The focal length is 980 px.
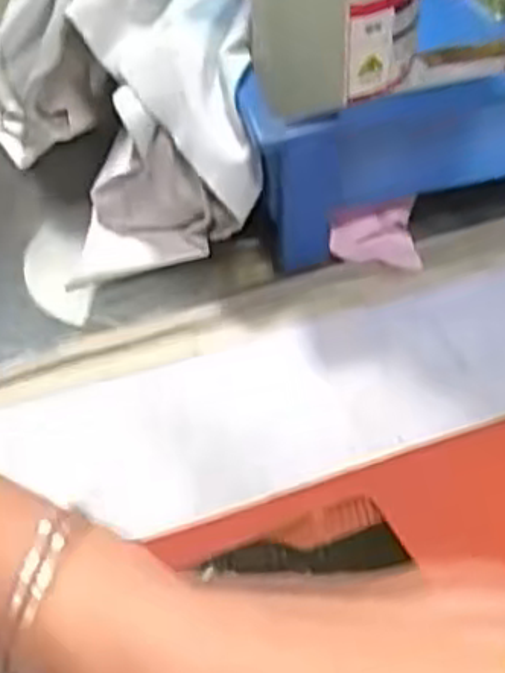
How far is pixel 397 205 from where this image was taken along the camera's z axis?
1.626 feet

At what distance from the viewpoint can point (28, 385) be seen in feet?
1.415

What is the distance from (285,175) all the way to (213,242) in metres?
0.068

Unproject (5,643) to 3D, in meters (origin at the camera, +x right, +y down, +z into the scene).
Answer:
(-0.067, 0.083, 0.258)

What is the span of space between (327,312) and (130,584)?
228 mm

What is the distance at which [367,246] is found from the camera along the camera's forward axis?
0.497 metres

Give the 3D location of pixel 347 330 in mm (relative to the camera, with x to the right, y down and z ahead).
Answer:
(42, -2, 452)

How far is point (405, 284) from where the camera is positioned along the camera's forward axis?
479mm

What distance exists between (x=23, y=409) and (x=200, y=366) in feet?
0.263

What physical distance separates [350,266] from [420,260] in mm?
34

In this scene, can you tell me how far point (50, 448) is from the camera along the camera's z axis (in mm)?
414

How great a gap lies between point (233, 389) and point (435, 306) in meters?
0.105

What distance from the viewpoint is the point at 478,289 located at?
46.9 centimetres

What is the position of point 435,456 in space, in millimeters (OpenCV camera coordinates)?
(74, 50, 408)

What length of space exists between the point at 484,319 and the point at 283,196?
10.6cm

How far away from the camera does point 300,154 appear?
423 millimetres

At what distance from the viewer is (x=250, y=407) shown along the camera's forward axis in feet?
1.371

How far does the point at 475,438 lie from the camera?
0.413 m
